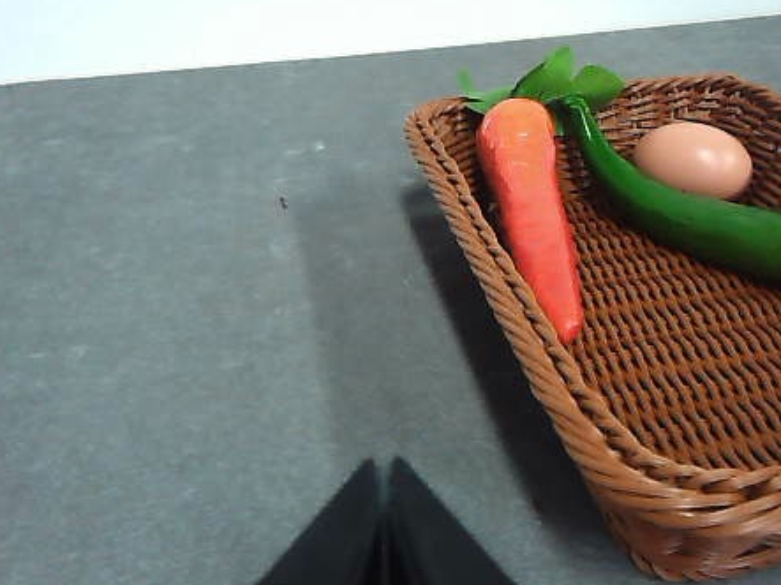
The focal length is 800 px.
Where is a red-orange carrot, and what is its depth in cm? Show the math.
Pixel: (515, 133)
Endpoints: (504, 227), (564, 216)
Size in pixels = sqrt((564 - 504)^2 + (227 - 216)^2) = 61 px
Real size ≈ 2.7 cm
Depth = focal length * real size / size in pixels = 800 * 2.7 / 61 = 35.4 cm
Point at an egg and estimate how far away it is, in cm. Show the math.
Pixel: (691, 155)
Endpoints: (638, 143), (751, 171)
Size in pixels = sqrt((751 - 638)^2 + (171 - 143)^2) = 116 px
Real size ≈ 5.7 cm
Depth = focal length * real size / size in pixels = 800 * 5.7 / 116 = 39.3 cm
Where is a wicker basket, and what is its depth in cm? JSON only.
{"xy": [746, 423], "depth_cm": 29.2}
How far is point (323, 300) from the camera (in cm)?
39.1
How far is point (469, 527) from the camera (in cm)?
27.2
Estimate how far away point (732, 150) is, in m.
0.403
